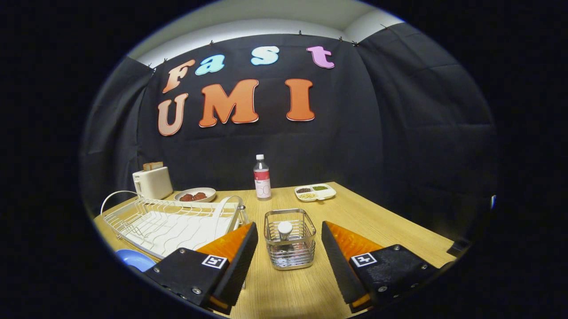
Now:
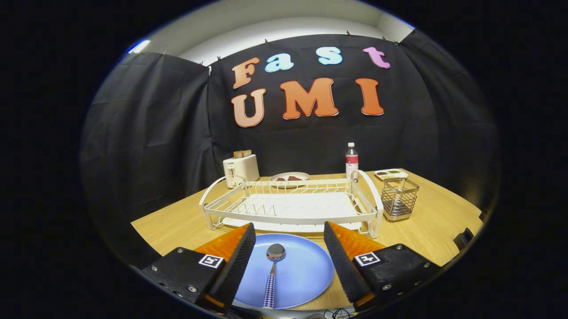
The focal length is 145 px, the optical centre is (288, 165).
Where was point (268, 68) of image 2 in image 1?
[198, 71]
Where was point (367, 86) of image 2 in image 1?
[298, 87]
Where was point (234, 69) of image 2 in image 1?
[170, 72]
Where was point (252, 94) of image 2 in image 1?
[175, 99]
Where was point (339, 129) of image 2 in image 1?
[259, 137]
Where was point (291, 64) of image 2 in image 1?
[221, 66]
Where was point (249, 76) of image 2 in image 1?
[179, 79]
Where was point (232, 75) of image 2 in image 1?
[167, 78]
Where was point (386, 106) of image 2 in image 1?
[318, 110]
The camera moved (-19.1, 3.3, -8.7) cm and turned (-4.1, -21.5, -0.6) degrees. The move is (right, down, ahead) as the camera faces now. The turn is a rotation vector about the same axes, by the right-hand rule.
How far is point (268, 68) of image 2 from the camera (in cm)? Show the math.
Same point in image 1: (198, 71)
Lens distortion: too large to triangulate
Depth by eye ≈ 84.8 cm
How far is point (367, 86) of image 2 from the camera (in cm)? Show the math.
Same point in image 1: (298, 87)
Lens distortion: too large to triangulate
Depth by eye ≈ 69.5 cm
